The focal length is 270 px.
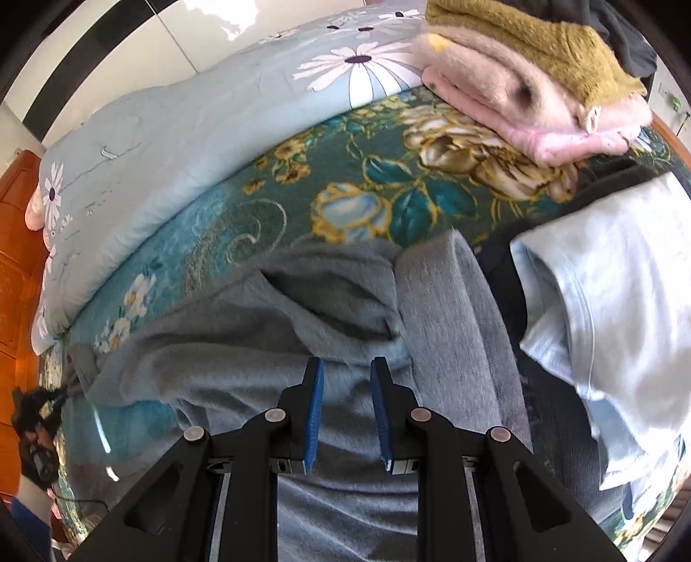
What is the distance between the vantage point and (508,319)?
13.6cm

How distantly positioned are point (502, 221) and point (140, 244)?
0.493 metres

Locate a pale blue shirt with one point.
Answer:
(605, 303)

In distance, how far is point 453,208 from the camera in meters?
0.203

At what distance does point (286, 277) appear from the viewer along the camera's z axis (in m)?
0.174

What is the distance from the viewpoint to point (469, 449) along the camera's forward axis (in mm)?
66

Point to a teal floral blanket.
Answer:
(389, 208)

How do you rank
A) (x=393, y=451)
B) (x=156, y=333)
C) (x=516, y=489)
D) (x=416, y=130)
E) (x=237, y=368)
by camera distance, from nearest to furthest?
1. (x=516, y=489)
2. (x=393, y=451)
3. (x=237, y=368)
4. (x=156, y=333)
5. (x=416, y=130)

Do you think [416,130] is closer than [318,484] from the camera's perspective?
No

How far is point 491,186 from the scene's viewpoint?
7.88 inches

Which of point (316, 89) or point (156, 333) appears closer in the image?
point (156, 333)

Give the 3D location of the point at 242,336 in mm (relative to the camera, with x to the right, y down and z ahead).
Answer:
(-77, 29, 188)

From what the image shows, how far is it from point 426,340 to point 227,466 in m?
0.108

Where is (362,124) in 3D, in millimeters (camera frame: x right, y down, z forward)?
(21, -216, 281)

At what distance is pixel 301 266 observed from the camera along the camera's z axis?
167mm

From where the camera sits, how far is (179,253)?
29.5 cm

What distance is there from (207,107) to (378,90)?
0.373 meters

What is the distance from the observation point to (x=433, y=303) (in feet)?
0.431

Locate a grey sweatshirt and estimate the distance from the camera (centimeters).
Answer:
(302, 346), 16.9 centimeters
